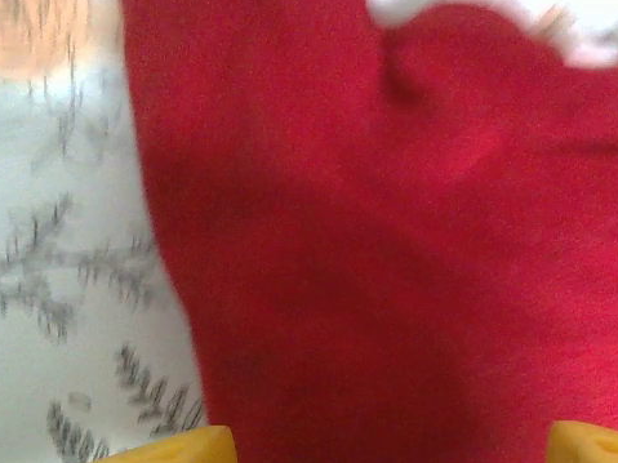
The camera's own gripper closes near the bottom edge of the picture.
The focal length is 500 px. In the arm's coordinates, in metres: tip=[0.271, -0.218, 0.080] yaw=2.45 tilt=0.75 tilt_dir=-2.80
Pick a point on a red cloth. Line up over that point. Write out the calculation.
Red cloth: pixel (444, 241)
Going straight down, the gripper lands at: (326, 421)
Offset right in the image: about 0.032 m
Offset up in the image: about 0.047 m
Image right, in the arm's axes = (cos(yaw), sin(yaw)) = (cos(2.45), sin(2.45)) = (-0.770, 0.638)
Image up, in the arm's axes = (-sin(yaw), cos(yaw)) = (-0.638, -0.770)
Move = offset right * image right + offset up * image up = 0.032 * (-0.770, 0.638) + 0.047 * (-0.638, -0.770) = (-0.055, -0.016) m
Goal = tip + move = (0.271, -0.218) + (-0.055, -0.016) = (0.216, -0.234) m
Length of the move = sqrt((-0.055)^2 + (-0.016)^2) = 0.057 m
Lined up to begin with (within 0.02 m)? 0.057 >= 0.02, so no
